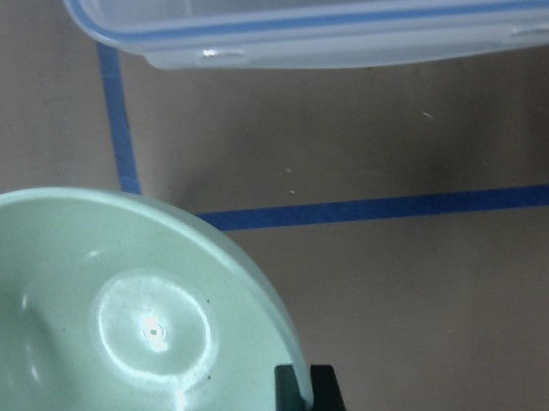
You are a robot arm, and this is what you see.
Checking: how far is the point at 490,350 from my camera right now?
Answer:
Approximately 24.3 centimetres.
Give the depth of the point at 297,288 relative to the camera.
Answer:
I'd estimate 24.8 centimetres.
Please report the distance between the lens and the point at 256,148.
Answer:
About 23.9 centimetres from the camera.
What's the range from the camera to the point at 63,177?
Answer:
About 25.1 centimetres from the camera.
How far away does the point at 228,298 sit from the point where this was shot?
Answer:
I'd say 16.5 centimetres.
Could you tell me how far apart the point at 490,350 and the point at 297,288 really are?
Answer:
Around 10.1 centimetres, point to point.
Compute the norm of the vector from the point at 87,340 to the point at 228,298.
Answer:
It comes to 5.4 centimetres.
